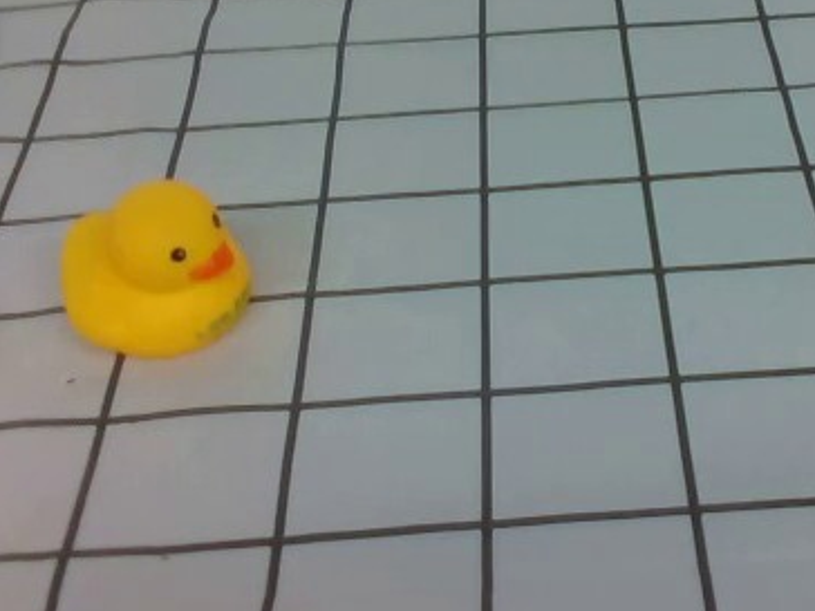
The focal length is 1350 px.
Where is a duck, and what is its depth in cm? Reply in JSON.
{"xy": [153, 267], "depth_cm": 31.7}
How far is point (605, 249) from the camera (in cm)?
35.8
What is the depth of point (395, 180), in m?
0.380
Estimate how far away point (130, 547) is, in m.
0.293
